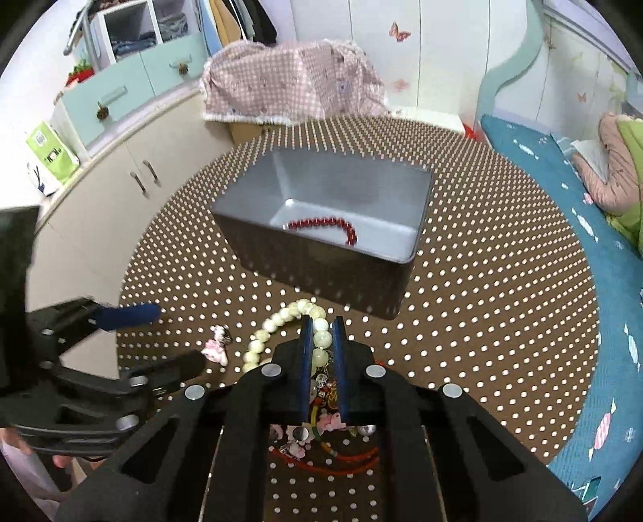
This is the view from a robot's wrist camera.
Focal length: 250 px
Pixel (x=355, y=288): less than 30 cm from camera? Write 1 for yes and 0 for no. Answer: 1
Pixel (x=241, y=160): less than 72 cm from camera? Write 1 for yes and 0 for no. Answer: 1
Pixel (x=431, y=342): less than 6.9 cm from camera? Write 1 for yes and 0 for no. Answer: 0
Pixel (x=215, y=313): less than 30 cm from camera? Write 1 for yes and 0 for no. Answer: 1
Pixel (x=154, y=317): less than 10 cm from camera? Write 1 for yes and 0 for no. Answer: 0
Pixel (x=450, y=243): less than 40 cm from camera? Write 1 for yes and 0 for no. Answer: 1
